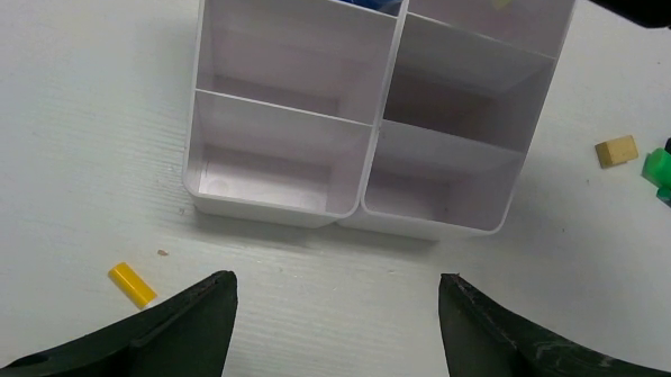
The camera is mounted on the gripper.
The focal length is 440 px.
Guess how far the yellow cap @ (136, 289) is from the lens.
10.7 inches
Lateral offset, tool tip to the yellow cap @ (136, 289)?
5.0 inches left
